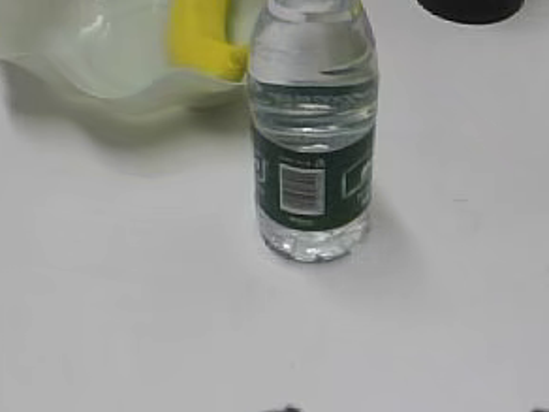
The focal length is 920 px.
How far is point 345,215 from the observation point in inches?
17.54

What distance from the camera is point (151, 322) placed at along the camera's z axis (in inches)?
17.55

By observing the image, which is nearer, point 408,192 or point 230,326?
point 230,326

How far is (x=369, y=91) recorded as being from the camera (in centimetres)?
40.4

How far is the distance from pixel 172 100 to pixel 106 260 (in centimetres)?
9.9

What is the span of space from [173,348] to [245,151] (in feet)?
0.454

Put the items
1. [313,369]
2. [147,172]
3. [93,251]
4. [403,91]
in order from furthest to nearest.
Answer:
[403,91] → [147,172] → [93,251] → [313,369]

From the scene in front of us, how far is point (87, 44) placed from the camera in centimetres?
60.4

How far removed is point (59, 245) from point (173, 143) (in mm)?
91

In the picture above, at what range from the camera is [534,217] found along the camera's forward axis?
48.5cm

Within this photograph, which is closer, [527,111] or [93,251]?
[93,251]

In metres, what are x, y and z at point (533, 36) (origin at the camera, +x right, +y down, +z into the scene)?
(0.171, -0.113, 0.600)

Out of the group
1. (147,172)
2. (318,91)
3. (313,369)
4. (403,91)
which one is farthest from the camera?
(403,91)

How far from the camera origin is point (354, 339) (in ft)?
1.423

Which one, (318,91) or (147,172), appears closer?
(318,91)

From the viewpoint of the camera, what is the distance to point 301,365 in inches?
16.73

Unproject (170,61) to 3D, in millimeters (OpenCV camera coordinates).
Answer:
(-59, -84, 551)

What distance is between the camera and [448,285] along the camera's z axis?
455 millimetres

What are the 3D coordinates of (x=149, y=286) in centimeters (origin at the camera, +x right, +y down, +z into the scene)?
(-6.0, 4.0, 46.2)

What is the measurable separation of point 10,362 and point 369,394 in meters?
0.161

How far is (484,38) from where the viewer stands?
600 millimetres

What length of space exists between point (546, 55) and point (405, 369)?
26.5 cm

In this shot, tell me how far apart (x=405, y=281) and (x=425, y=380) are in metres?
0.060
